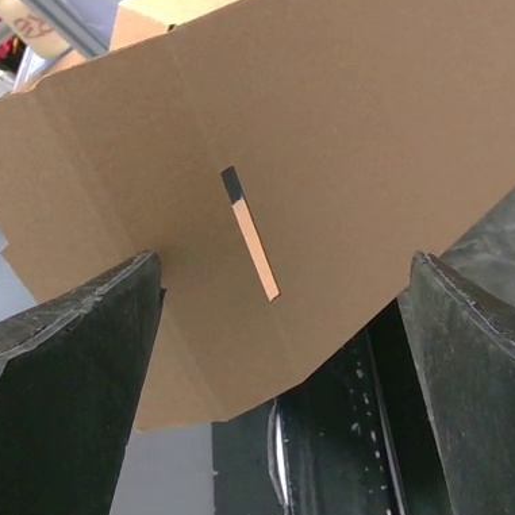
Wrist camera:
Looking at this frame, how far are the fingertips from the box seen at (310, 108) (cm)? Format: JSON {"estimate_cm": 4.9}
